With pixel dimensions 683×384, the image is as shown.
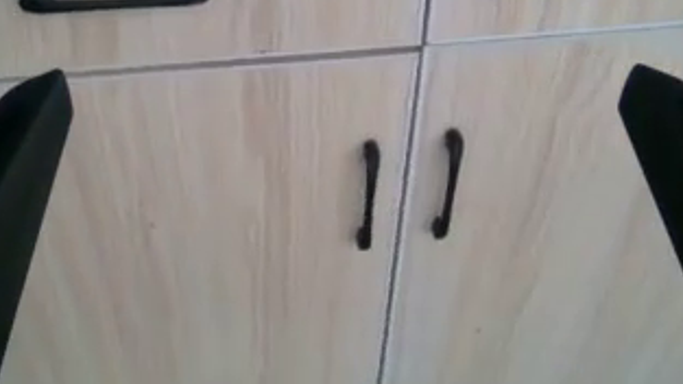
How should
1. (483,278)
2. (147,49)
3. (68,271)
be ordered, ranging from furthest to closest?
(483,278)
(68,271)
(147,49)

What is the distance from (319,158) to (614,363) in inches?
21.80

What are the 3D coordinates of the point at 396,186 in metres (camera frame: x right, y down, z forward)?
(0.050, -0.005, 0.663)

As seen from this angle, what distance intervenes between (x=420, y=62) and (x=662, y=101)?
0.479 m

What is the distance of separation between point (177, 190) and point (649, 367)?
27.26 inches

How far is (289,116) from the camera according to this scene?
0.583 metres

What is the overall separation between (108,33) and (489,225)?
419 millimetres

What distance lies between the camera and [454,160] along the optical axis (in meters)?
0.637

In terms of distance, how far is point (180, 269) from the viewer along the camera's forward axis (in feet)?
2.245

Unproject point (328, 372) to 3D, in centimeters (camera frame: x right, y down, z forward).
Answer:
(-1.6, 20.9, 85.4)

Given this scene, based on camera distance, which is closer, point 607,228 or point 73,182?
point 73,182

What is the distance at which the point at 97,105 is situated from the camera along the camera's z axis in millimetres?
538

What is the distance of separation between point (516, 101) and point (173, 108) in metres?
0.298

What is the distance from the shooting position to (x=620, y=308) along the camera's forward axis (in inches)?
34.44

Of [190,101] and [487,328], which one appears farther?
[487,328]

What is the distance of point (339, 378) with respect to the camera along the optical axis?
86.9cm

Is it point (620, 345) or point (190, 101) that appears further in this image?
point (620, 345)

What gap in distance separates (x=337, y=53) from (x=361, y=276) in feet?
0.884

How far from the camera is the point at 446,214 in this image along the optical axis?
2.234 feet

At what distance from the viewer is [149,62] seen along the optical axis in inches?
20.52

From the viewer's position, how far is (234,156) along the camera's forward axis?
59.9cm

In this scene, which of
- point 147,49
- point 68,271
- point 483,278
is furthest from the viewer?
point 483,278

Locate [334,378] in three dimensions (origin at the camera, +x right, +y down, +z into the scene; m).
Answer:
(-0.008, 0.219, 0.867)
